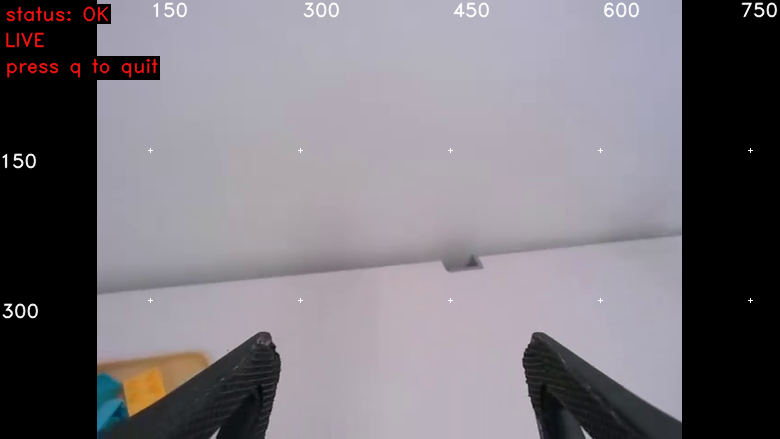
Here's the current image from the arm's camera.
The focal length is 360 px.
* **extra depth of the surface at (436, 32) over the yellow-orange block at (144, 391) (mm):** 68
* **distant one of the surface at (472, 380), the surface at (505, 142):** surface at (505, 142)
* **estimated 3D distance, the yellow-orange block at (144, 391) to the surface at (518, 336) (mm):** 431
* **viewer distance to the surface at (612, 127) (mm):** 555
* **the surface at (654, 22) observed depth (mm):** 475
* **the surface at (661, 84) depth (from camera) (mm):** 531
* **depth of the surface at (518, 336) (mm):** 472
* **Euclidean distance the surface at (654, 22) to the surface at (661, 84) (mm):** 98
